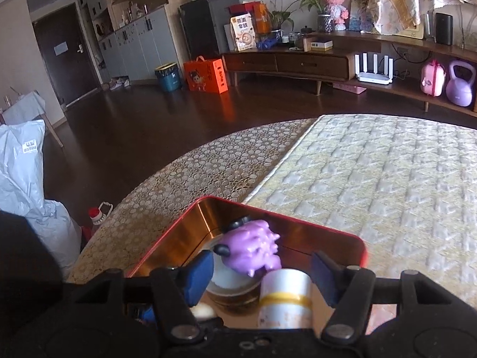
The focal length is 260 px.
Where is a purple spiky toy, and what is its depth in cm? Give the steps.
Pixel: (248, 247)
Edge pixels: (222, 257), (274, 241)
Size in pixels = √((274 - 222)² + (257 - 241)²) = 54 px
Physical size ≈ 4.5 cm
Depth = focal length × physical size / size in pixels = 260 × 4.5 / 54 = 21.7 cm
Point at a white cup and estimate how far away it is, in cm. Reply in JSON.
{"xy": [285, 302], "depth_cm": 18.5}
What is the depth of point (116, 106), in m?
2.727
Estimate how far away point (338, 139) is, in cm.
43.4
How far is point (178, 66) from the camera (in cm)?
246.8
